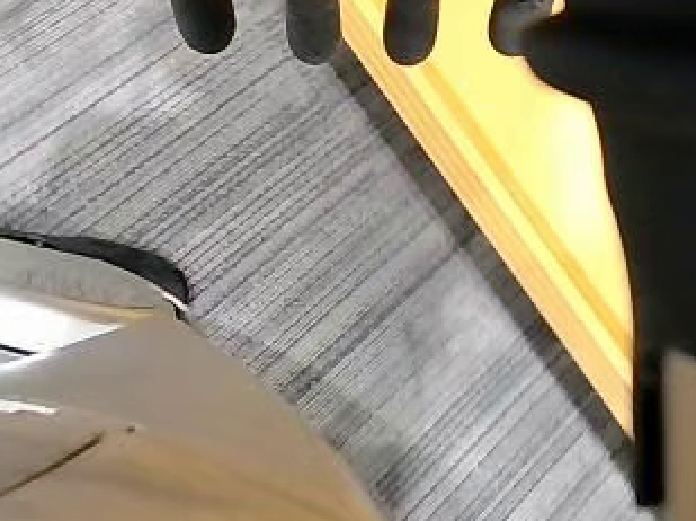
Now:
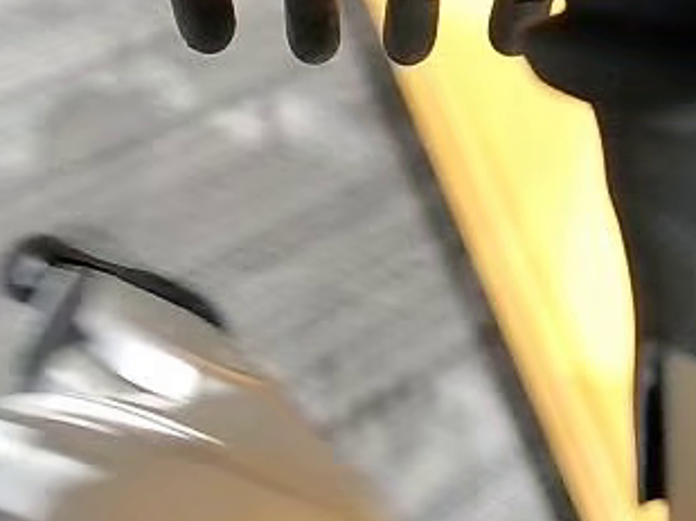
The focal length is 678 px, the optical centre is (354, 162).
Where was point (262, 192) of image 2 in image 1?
[192, 139]
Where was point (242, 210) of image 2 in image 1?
[174, 161]
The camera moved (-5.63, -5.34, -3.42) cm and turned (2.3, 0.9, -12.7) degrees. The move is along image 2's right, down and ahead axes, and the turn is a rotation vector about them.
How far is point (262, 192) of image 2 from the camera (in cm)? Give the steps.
Same point in image 1: (192, 139)
Lens distortion: small
With the camera's turn undone = (192, 139) rotated by (-2.3, -0.9, 12.7) degrees = (187, 130)
Disparity in x = 187 - 262 = -75 px
Pixels from centre = 187 - 354 = -167 px
Depth = (focal length * move right - pixels from centre * move ahead) / disparity = (678 * (-5.63) - (-167) * (-3.42)) / (-75) = (-3817.14 - 571.14) / (-75) = -4388.28 / (-75) = 58.5 cm
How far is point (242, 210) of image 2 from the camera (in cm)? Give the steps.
Same point in image 1: (174, 161)
Lens distortion: small
With the camera's turn undone = (174, 161) rotated by (-2.3, -0.9, 12.7) degrees = (164, 147)
Disparity in x = 164 - 242 = -78 px
Pixels from centre = 164 - 354 = -190 px
Depth = (focal length * move right - pixels from centre * move ahead) / disparity = (678 * (-5.63) - (-190) * (-3.42)) / (-78) = (-3817.14 - 649.8) / (-78) = -4466.94 / (-78) = 57.3 cm
